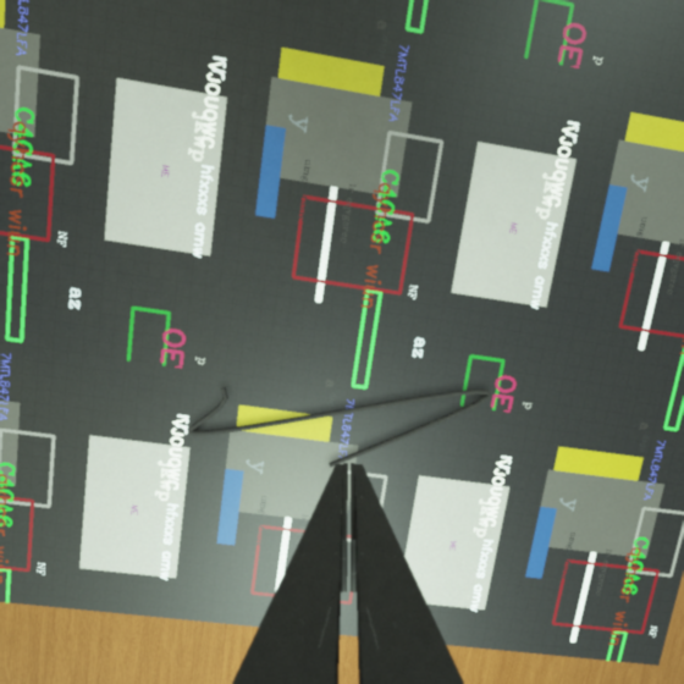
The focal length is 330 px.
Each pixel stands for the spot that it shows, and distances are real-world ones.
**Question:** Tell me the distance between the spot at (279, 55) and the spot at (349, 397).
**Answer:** Best guess: 21.9 cm.

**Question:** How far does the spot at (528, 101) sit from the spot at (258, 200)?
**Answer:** It comes to 18.3 cm.

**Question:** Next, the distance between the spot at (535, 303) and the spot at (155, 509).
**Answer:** 29.6 cm or so.

